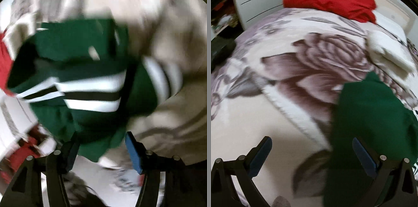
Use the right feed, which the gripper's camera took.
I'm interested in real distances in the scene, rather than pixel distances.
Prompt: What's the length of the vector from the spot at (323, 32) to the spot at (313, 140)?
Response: Approx. 0.467 metres.

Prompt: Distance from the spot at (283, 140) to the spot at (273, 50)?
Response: Approx. 0.318 metres.

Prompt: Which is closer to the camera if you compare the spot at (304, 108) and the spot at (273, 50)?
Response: The spot at (304, 108).

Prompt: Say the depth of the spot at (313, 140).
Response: Approx. 0.218 metres.

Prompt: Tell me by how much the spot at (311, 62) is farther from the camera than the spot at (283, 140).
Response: Approx. 0.086 metres.

